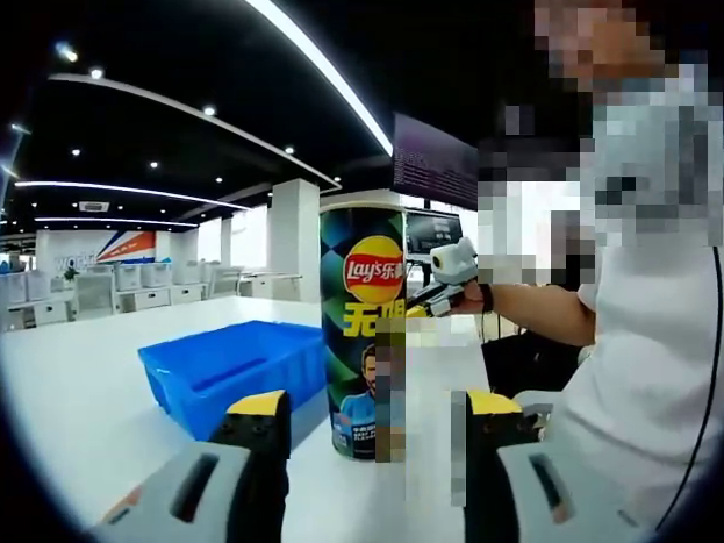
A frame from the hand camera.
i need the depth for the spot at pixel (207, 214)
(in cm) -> 560.3 cm
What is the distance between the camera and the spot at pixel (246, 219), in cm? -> 539.3 cm
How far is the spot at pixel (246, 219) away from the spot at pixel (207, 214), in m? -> 1.479 m
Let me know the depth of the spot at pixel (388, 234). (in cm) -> 15.9 cm
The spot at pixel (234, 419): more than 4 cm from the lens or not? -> yep
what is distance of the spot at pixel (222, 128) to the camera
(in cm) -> 257.4 cm
